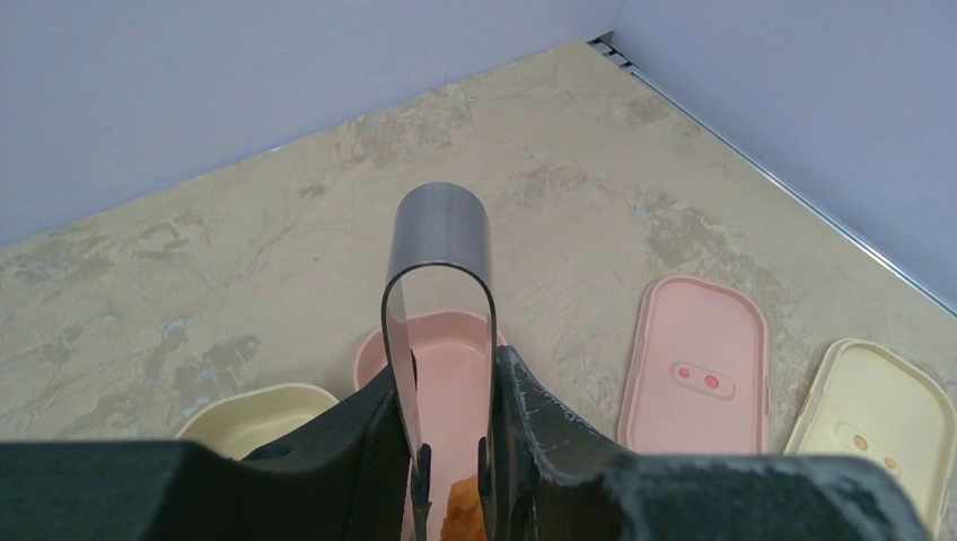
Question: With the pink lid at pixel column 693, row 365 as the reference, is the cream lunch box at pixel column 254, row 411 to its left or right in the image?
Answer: left

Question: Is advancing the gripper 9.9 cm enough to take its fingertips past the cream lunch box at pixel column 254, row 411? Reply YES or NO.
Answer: YES

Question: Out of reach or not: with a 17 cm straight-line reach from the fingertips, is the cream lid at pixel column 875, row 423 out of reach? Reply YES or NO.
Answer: YES

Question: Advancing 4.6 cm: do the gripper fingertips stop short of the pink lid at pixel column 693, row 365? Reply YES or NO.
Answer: YES

